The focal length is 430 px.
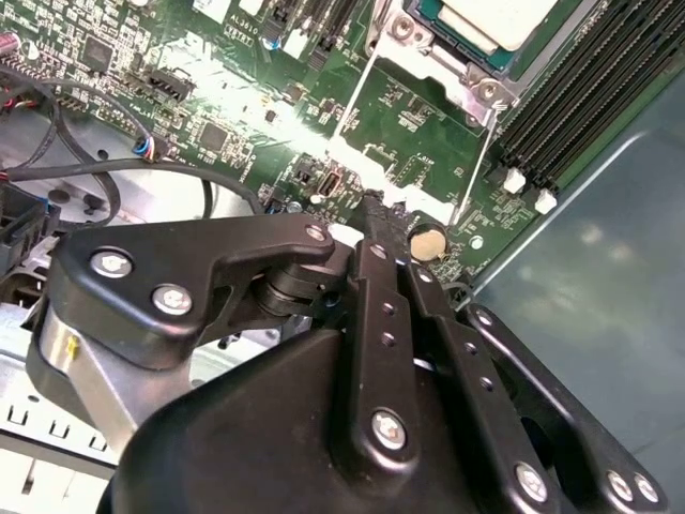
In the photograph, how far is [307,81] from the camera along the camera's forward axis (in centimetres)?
18.9

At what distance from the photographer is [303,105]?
0.195 metres

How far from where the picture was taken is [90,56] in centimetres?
18.5

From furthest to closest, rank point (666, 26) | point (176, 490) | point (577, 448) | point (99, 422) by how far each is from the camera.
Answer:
1. point (666, 26)
2. point (577, 448)
3. point (99, 422)
4. point (176, 490)

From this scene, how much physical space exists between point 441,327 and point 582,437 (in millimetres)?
37

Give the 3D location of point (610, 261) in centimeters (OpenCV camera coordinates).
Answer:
(12.6, 0.3, 19.6)

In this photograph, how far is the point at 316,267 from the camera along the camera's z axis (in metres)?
0.113

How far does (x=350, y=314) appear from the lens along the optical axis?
93 millimetres

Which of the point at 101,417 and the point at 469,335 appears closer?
the point at 101,417

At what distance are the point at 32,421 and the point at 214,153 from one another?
0.153m

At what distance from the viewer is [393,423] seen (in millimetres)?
64

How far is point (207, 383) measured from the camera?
0.213 feet

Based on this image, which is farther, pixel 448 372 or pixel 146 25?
pixel 146 25

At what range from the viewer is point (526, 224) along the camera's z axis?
0.228 metres

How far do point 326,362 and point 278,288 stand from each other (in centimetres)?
3.7

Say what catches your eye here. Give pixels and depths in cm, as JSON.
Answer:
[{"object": "cpu cover", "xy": [402, 27], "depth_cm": 17.1}]

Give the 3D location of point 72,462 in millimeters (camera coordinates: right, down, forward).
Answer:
(-137, 106, 215)

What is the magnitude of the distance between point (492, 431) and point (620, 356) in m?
0.235
